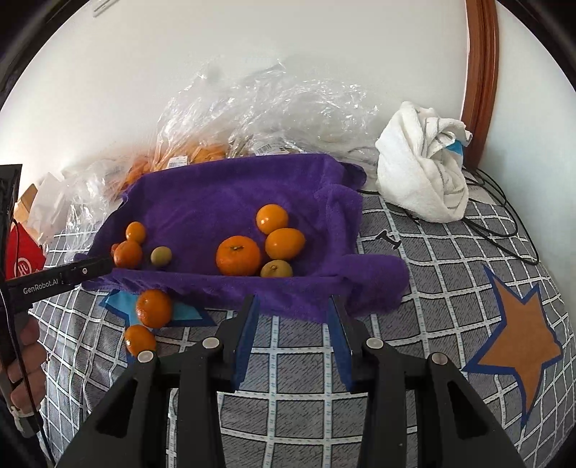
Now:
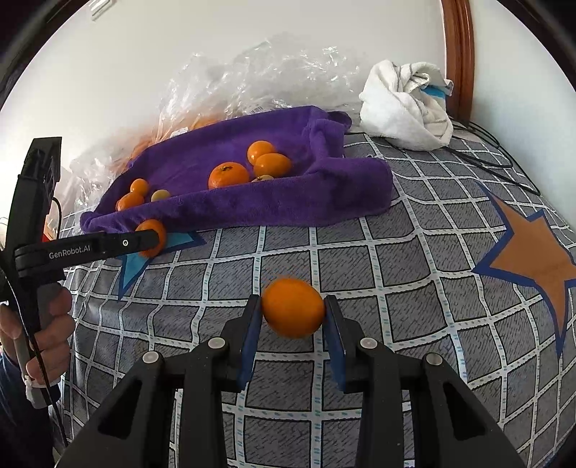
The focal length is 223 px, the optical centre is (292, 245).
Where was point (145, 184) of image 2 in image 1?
[142, 228]
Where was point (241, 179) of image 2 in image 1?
[252, 261]
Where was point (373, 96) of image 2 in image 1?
[394, 154]
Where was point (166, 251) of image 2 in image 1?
[173, 324]
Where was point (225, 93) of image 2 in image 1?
[231, 119]
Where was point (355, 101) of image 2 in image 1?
[369, 146]
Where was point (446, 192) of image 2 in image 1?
[454, 281]
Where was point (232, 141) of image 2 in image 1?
[236, 184]
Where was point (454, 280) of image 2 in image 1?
hidden
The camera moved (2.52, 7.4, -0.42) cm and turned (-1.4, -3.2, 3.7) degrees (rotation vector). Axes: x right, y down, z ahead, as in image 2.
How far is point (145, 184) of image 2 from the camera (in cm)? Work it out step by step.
Match in image 1: (142, 228)
Lens distortion: too large to triangulate
Depth ≈ 26.3 cm
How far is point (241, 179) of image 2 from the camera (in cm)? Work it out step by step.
Match in image 1: (252, 261)
Lens distortion: small
With the camera's turn undone = (252, 261) rotated by (1.4, 3.2, -3.7) degrees = (266, 258)
Disparity in y = 258 − 179 = 79 px
Pixels from centre = 258 − 245 = 13 px
Depth = (focal length × move down − pixels from centre × move ahead) ÷ disparity = (223 × 7.4 − 13 × (-0.42)) ÷ 79 = (1650.2 − (-5.46)) ÷ 79 = 1655.66 ÷ 79 = 21.0 cm
